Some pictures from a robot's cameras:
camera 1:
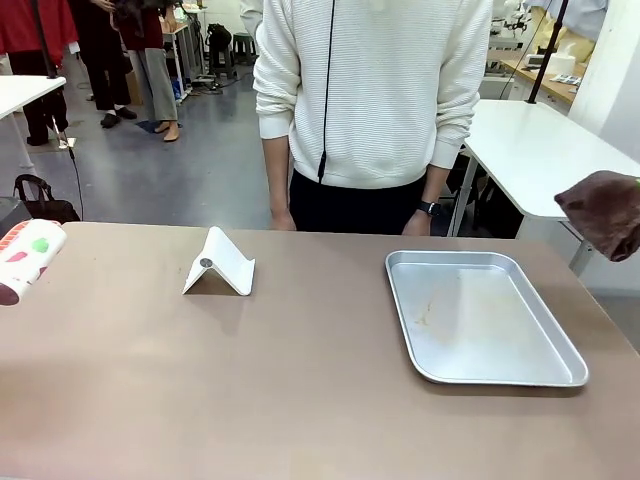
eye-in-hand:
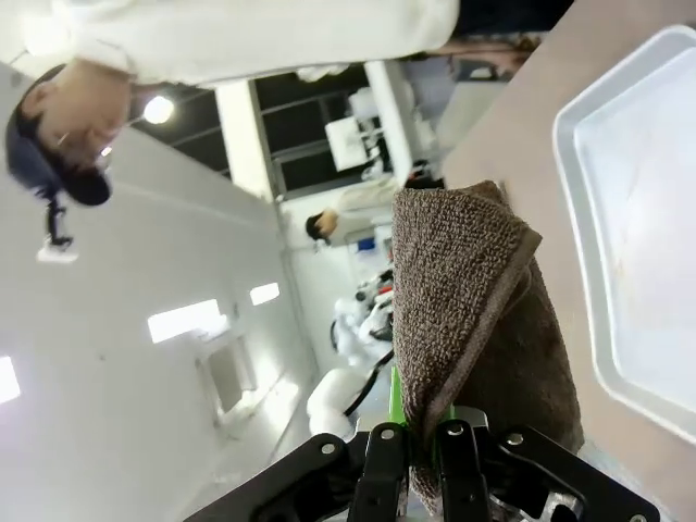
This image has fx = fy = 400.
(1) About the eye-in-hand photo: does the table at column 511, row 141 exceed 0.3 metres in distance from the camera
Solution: Yep
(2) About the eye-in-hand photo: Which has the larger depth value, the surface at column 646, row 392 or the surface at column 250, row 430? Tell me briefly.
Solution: That's the surface at column 250, row 430.
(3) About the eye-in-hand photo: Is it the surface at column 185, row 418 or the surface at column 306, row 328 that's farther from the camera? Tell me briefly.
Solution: Farther: the surface at column 306, row 328
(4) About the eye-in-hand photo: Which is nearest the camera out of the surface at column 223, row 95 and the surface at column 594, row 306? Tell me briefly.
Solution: Closer: the surface at column 594, row 306
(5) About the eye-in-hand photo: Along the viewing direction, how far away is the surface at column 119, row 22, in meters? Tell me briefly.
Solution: Roughly 0.40 metres.
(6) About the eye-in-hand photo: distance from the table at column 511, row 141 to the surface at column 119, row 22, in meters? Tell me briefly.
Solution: Somewhere around 0.64 metres.
